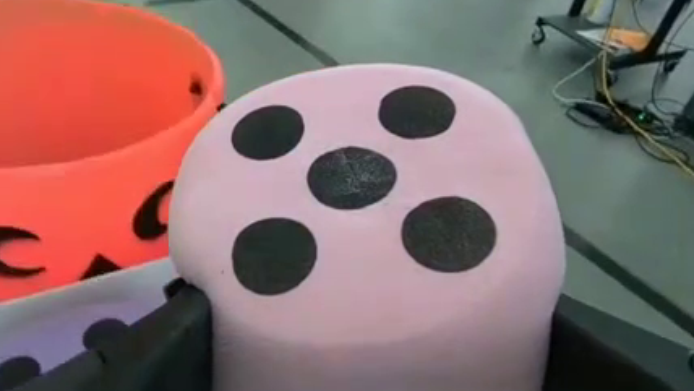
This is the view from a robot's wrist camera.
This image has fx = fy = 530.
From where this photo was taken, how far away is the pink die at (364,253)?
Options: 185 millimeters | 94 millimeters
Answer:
94 millimeters
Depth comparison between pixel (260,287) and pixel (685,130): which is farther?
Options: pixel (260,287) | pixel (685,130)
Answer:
pixel (685,130)
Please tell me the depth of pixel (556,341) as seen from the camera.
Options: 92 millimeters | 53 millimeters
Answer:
92 millimeters
